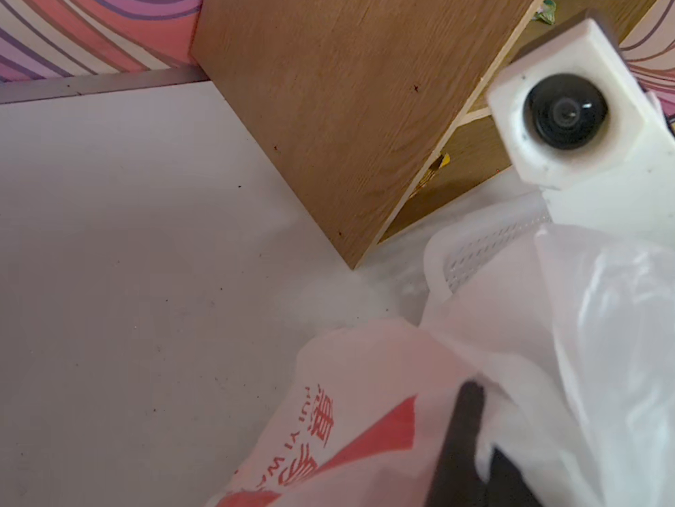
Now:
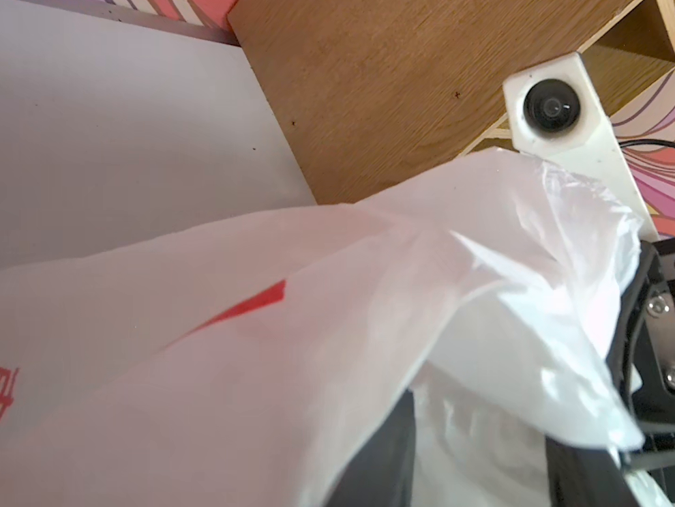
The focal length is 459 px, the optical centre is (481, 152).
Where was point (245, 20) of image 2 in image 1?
[207, 52]
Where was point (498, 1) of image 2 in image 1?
out of view
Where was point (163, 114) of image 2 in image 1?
[135, 180]
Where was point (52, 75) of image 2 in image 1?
[11, 176]
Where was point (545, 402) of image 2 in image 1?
moved
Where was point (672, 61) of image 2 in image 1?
out of view
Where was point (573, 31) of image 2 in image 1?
out of view
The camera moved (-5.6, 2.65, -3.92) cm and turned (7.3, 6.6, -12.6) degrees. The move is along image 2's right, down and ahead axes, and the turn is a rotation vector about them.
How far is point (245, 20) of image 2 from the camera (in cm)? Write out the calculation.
In image 1: (207, 52)
Lens distortion: small, but non-square pixels can throw off triangulation
Depth by eye ≈ 45.3 cm
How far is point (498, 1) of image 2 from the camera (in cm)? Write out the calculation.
In image 1: out of view, so can't triangulate
Depth by eye ≈ 33.2 cm
